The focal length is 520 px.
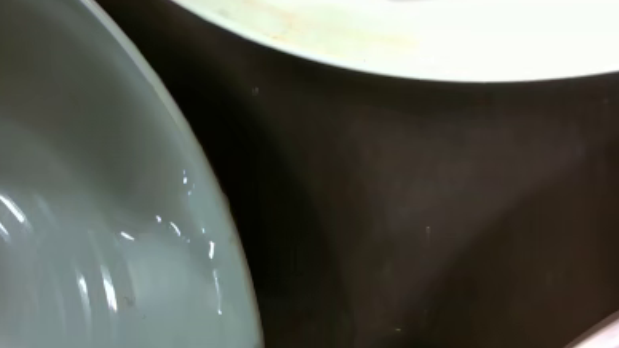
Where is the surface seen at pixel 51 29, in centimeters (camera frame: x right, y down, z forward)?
(-5.2, -2.9, 10.0)

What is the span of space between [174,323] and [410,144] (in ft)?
0.20

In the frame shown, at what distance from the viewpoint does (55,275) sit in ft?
0.37

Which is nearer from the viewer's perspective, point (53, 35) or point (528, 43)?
point (528, 43)

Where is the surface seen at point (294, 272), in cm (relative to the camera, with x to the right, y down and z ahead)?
(-0.3, 2.1, 10.8)

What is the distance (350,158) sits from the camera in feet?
0.34

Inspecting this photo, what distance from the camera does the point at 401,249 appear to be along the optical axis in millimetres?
104

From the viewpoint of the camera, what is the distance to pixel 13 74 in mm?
106

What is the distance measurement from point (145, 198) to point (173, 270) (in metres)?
0.02

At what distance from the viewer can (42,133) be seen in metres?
0.11

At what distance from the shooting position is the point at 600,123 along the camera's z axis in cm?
9.4

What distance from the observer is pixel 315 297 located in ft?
0.36

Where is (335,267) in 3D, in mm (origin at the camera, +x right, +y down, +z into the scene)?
(5, 19, 107)

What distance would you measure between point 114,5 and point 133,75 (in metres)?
0.02

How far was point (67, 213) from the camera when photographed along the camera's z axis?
11.1 cm

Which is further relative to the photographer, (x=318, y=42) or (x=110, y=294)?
(x=110, y=294)

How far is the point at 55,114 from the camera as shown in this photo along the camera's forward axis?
106mm

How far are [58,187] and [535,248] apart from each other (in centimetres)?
9.9

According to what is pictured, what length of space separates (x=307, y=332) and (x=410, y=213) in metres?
0.03

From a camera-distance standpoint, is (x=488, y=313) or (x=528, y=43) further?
(x=488, y=313)

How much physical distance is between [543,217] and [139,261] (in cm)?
8.1
